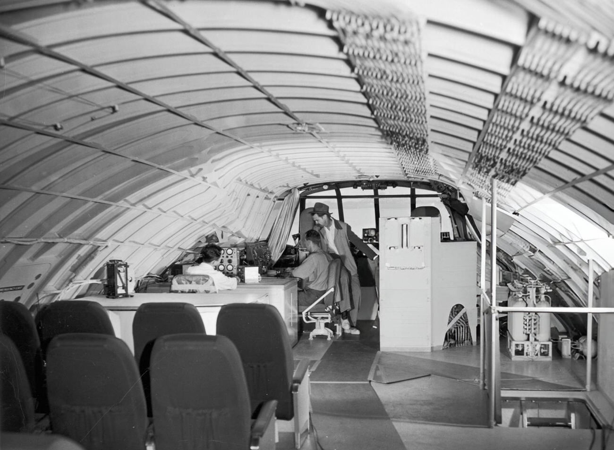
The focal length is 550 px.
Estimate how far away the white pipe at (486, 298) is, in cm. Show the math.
Edges: (487, 289), (489, 306)
Physical span: about 14.6 cm
Apparent span = sqrt((489 - 487)^2 + (306 - 289)^2) = 17 px
Depth = focal length * physical span / apparent span = 550 * 14.6 / 17 = 472.4 cm
